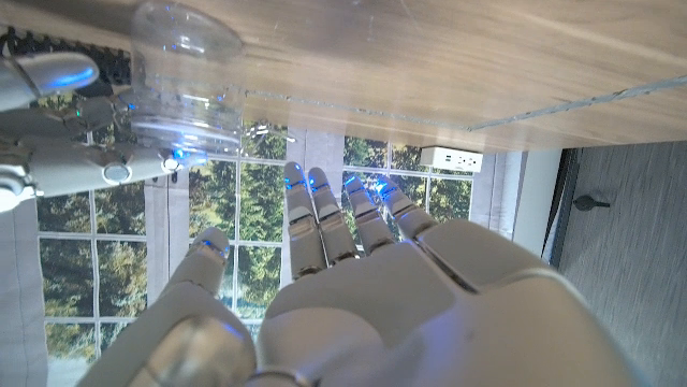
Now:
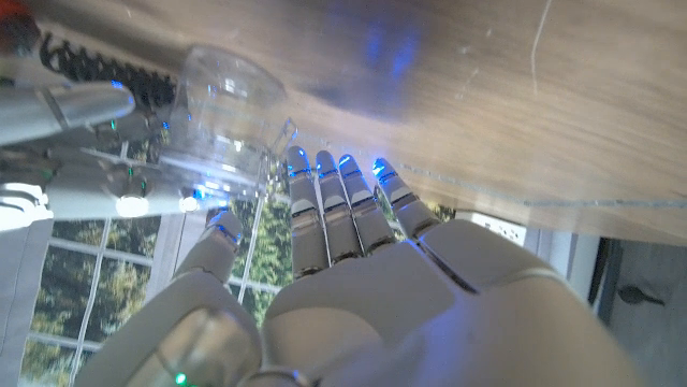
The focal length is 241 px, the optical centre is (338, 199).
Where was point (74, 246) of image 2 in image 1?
[66, 235]
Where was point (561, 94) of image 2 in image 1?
[438, 29]
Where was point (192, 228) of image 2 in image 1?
[177, 202]
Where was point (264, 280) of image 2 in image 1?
[254, 237]
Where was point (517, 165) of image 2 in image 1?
[443, 93]
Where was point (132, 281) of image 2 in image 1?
[131, 258]
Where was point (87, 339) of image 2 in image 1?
[102, 315]
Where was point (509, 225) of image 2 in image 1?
[467, 153]
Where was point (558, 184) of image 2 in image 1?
[481, 106]
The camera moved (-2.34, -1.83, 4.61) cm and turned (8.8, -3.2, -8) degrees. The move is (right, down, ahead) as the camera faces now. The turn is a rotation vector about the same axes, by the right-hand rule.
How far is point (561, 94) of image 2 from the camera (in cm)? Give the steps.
Match in image 1: (438, 29)
Lens distortion: small, but non-square pixels can throw off triangulation
Estimated depth ≈ 11.7 cm
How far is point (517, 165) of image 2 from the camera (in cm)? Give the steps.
Match in image 1: (443, 93)
Lens distortion: small, but non-square pixels can throw off triangulation
Estimated depth ≈ 21.8 cm
